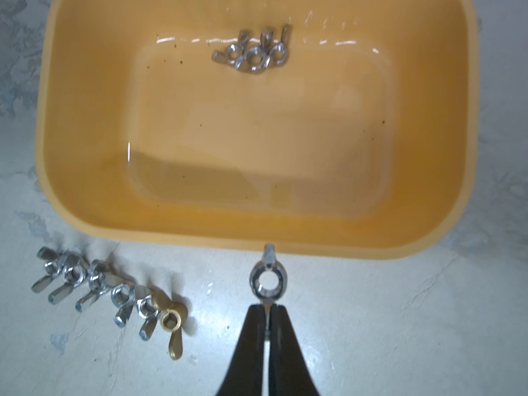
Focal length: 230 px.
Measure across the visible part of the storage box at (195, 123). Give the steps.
Actual size ≈ 25.1 cm
Opposite edges: (37, 123), (478, 123)
Apparent size = 478 - 37 = 441 px
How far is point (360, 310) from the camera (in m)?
0.186
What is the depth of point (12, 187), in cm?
20.9
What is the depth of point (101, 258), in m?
0.201
